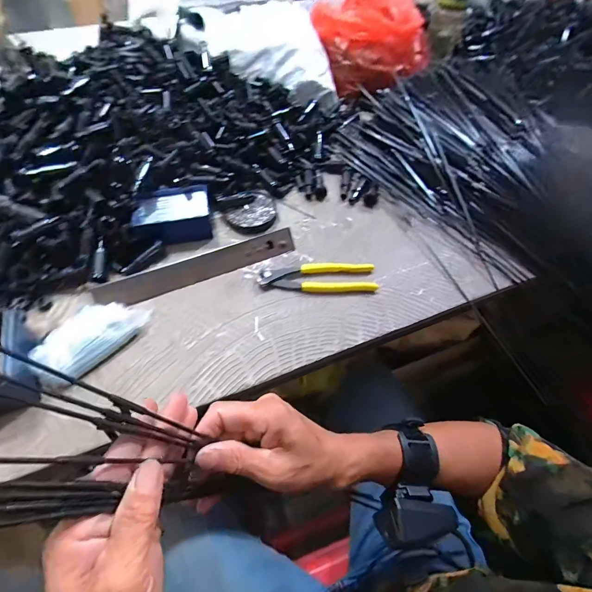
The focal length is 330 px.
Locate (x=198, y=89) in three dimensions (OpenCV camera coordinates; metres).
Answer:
(-0.171, -0.364, 0.588)

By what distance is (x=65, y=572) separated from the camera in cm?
16.5

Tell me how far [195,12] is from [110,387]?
688mm

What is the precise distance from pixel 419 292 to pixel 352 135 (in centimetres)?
35.6

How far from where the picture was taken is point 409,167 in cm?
59.5

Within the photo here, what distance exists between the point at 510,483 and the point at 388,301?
0.243 m

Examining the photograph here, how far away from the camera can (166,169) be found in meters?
0.528

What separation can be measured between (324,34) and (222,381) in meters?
0.775

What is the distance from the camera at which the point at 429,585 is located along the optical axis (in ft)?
0.950

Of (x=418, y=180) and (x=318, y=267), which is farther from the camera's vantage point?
(x=418, y=180)

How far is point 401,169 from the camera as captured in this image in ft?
1.972

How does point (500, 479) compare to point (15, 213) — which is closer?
point (500, 479)

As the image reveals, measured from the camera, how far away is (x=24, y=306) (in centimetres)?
44.6

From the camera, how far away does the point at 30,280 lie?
17.59 inches

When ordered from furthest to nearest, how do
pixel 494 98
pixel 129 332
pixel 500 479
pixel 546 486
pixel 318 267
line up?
pixel 494 98 → pixel 318 267 → pixel 129 332 → pixel 500 479 → pixel 546 486

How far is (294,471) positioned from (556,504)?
20.6cm

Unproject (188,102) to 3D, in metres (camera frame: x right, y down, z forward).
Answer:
(-0.188, -0.338, 0.584)

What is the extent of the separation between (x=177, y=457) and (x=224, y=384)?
17.1 cm

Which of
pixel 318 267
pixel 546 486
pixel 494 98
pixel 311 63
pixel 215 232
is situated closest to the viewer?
pixel 546 486

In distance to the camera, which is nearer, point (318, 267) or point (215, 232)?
point (318, 267)

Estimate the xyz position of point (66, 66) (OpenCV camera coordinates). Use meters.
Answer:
(-0.372, -0.372, 0.542)

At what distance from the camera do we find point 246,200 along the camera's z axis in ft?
1.850

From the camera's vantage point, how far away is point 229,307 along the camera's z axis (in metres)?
0.450
